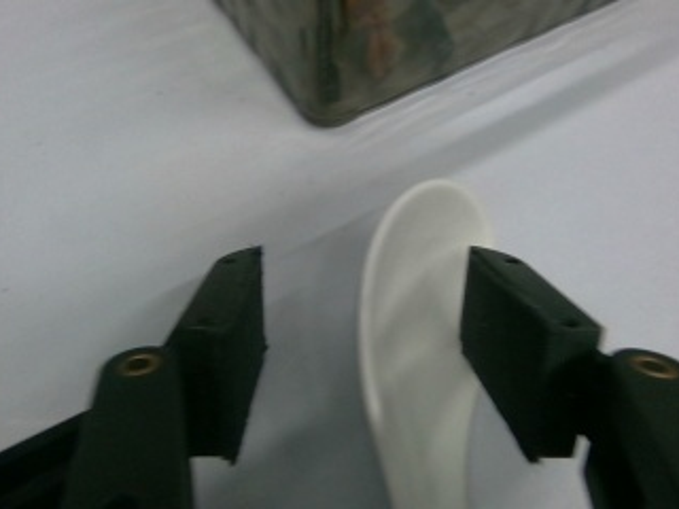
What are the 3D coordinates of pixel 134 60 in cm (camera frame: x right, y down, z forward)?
(-6.8, -6.4, 14.9)

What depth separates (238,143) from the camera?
137 mm

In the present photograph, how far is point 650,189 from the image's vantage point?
140 mm

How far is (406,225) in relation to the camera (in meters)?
0.11

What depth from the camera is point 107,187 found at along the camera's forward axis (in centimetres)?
12.8

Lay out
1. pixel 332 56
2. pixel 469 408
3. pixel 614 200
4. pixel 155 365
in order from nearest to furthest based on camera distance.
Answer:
1. pixel 155 365
2. pixel 469 408
3. pixel 332 56
4. pixel 614 200

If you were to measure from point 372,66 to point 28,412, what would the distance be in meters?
0.12

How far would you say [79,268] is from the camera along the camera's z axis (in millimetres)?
118

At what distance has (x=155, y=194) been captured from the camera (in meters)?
0.13

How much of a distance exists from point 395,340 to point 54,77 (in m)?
0.14

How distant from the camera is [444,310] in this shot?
10.2cm

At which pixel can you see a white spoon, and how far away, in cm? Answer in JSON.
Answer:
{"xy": [416, 350], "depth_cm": 9.6}

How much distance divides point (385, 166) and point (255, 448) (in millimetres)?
84

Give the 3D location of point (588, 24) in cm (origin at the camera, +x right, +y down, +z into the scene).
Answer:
(9.1, -8.4, 17.0)

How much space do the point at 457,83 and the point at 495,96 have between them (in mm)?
13

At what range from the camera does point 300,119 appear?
0.466 ft

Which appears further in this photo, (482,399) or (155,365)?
(482,399)

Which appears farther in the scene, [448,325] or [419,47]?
[419,47]
